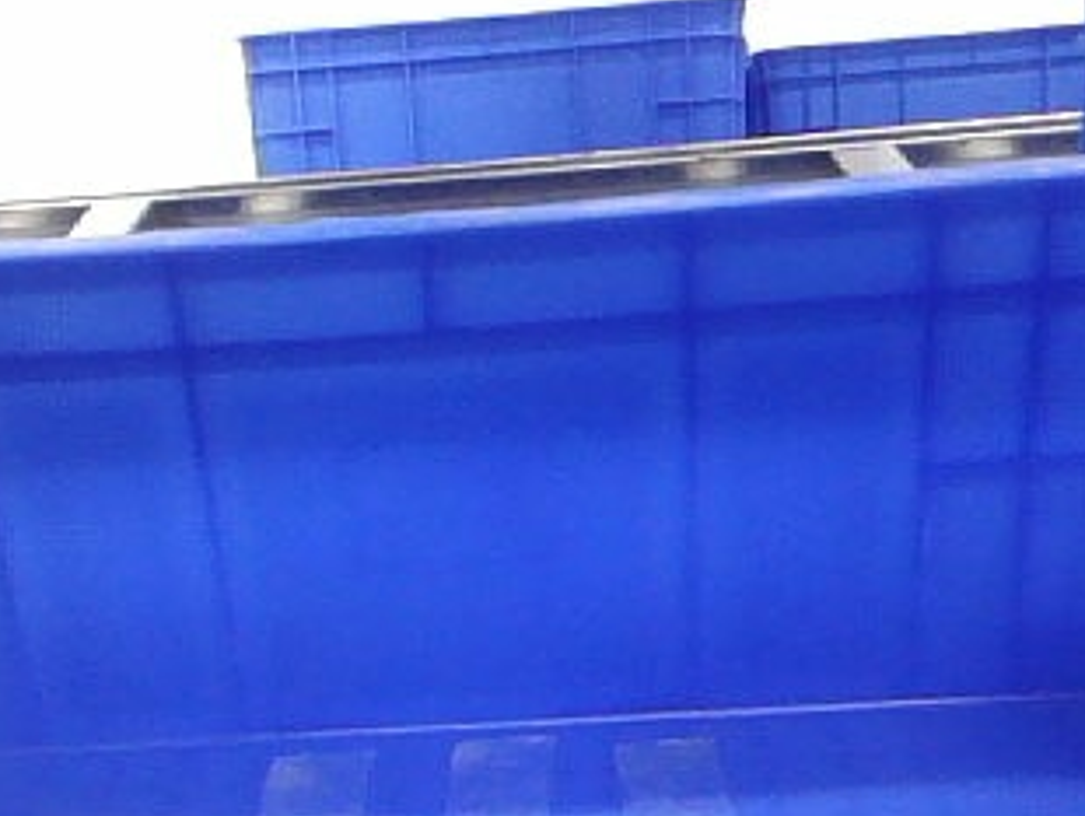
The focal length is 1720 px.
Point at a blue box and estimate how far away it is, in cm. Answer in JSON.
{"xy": [1006, 71], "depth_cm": 182.5}
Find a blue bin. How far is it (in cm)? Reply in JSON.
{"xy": [600, 78], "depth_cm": 150.1}
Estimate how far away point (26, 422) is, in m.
0.490
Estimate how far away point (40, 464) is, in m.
0.496
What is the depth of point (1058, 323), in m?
0.471
